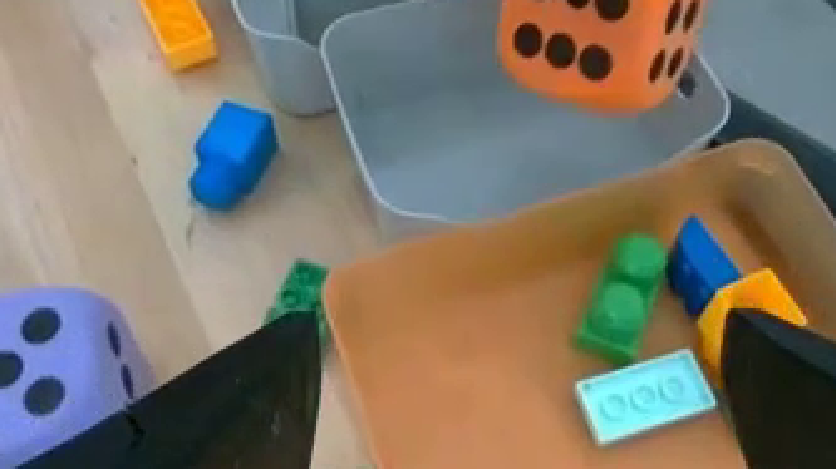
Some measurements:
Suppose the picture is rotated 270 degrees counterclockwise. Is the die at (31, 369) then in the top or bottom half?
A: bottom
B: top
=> B: top
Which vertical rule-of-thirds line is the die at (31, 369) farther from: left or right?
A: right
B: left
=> A: right
